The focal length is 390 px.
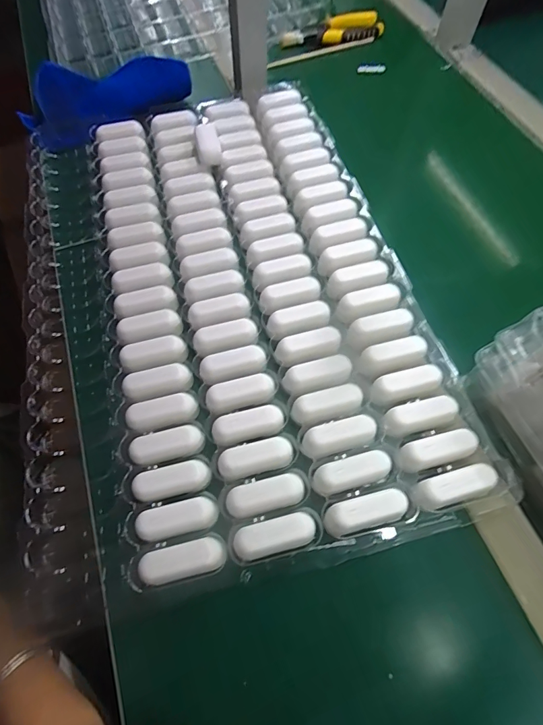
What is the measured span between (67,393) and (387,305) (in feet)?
1.076

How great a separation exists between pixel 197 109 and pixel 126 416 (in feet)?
1.394

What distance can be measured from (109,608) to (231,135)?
526 millimetres

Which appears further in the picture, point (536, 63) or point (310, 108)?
point (536, 63)

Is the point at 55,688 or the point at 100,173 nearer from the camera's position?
the point at 55,688

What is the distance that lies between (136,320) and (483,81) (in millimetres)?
602

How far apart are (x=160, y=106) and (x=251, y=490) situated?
0.505 metres

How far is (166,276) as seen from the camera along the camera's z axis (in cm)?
40.6

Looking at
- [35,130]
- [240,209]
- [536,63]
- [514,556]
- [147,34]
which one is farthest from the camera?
[536,63]

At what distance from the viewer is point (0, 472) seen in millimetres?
865

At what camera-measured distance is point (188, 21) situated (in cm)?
61.8

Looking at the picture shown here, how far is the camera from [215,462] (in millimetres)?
329

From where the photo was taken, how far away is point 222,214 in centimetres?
43.9

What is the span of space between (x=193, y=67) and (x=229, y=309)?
47.6 centimetres

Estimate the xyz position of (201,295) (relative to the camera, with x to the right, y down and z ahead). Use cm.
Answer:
(-7.4, -6.9, 39.5)

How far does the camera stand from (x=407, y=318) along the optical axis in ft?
1.255

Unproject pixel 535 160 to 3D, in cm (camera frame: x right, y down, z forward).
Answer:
(59.7, -46.0, 91.4)

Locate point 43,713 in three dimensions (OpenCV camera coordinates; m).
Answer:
(-0.154, 0.235, 0.257)

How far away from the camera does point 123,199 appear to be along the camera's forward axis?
17.61 inches

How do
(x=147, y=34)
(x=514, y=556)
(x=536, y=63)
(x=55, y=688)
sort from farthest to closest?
(x=536, y=63), (x=147, y=34), (x=514, y=556), (x=55, y=688)

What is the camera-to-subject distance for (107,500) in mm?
328

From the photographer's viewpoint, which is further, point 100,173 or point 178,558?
point 100,173

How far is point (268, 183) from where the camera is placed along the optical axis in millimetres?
460
